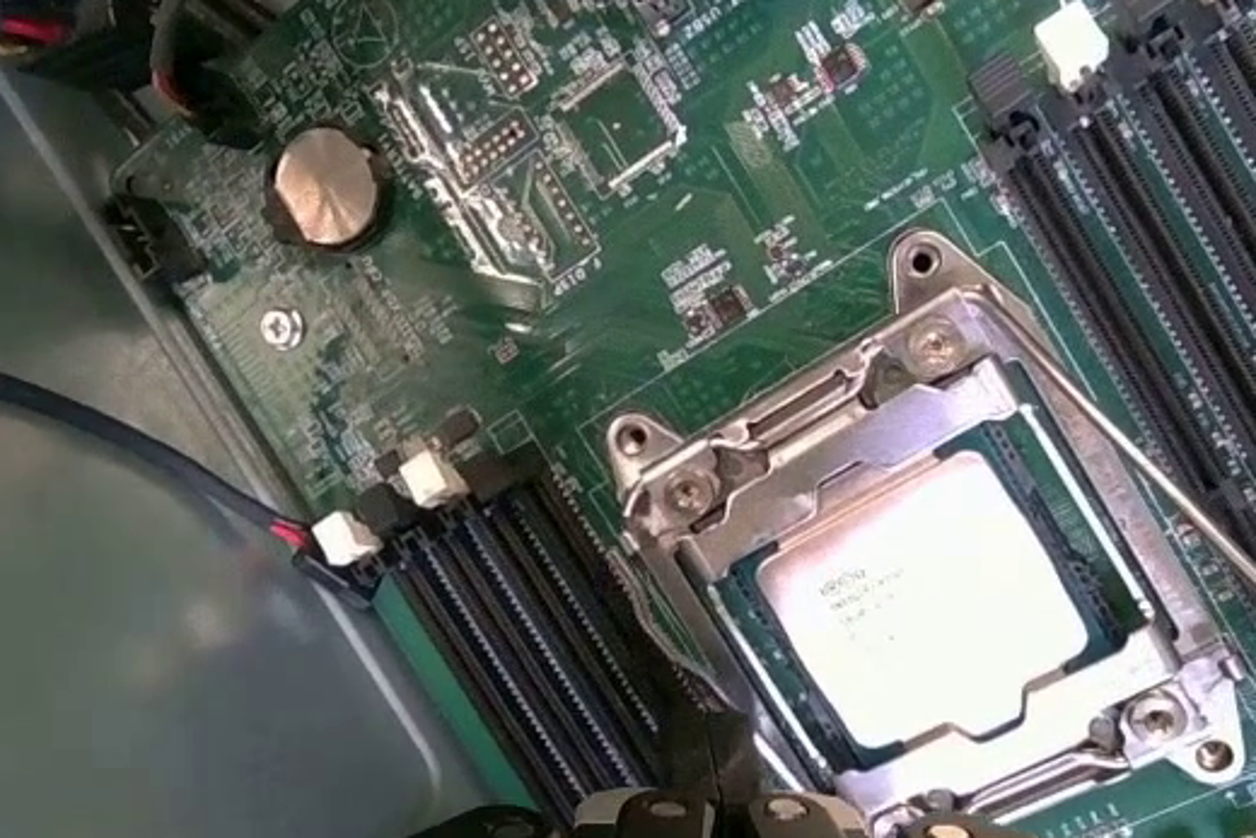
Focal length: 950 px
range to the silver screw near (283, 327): 17.9 centimeters.
